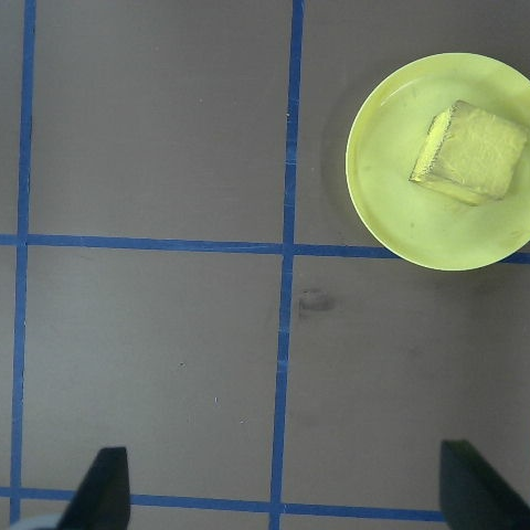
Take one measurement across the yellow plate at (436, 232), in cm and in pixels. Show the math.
Real size ≈ 18.4 cm
Edges: (454, 53), (454, 269)
Size in the image = 269 - 53 = 216 px
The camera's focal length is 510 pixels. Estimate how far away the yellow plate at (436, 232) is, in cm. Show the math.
Depth = focal length × real size / size in the image = 510 × 18.4 / 216 = 43.4 cm
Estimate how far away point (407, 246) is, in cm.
44.8
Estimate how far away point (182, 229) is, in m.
0.46
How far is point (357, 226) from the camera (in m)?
0.46
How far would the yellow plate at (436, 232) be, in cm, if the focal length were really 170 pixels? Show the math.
Depth = focal length × real size / size in the image = 170 × 18.4 / 216 = 14.5 cm
